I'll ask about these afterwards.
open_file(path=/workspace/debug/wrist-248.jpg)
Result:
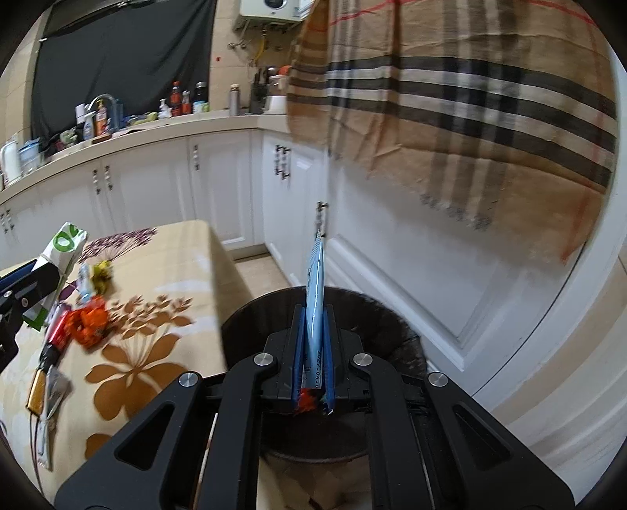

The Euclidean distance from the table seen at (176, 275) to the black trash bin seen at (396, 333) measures 12.3 inches.
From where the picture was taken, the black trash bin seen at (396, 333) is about 12.8 inches away.
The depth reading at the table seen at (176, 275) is 10.6 inches.
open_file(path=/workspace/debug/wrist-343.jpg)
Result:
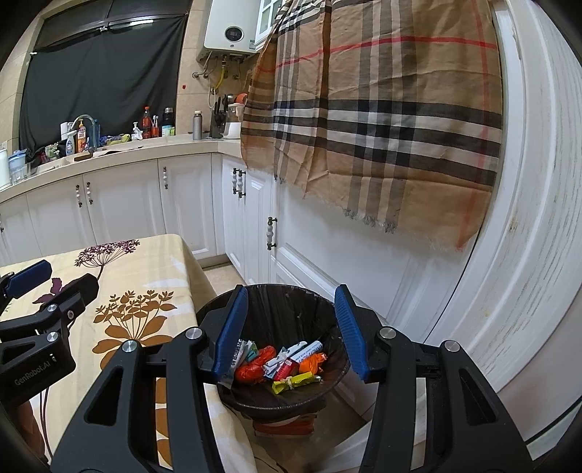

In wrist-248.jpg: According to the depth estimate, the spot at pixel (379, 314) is 13.9 inches from the camera.
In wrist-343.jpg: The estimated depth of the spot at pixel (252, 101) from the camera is 21.2 inches.
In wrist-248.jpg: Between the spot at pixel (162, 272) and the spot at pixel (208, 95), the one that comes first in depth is the spot at pixel (162, 272).
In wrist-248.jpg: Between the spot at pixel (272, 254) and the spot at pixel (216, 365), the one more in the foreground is the spot at pixel (216, 365).
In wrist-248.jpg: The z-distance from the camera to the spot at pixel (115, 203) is 32.3 inches.
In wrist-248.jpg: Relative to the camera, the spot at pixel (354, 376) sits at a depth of 2.8 inches.
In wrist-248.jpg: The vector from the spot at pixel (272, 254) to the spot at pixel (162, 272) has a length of 37.9 inches.
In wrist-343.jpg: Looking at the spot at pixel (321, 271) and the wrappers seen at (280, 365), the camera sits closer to the wrappers seen at (280, 365).
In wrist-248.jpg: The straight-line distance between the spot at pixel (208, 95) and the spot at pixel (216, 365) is 64.7 inches.
